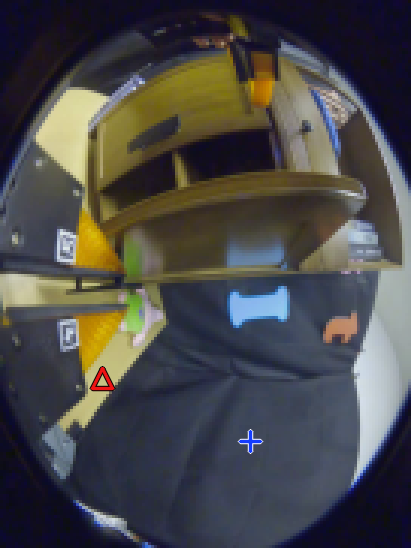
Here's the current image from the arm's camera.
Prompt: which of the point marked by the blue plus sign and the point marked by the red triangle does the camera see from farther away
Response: the point marked by the blue plus sign

